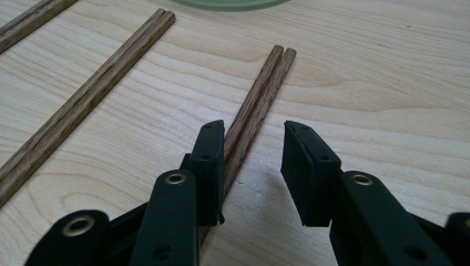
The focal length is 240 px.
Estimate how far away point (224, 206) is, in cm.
10.9
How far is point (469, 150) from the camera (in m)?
0.13
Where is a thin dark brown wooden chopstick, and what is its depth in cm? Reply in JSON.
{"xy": [38, 147], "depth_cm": 11.8}
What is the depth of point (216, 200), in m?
0.07
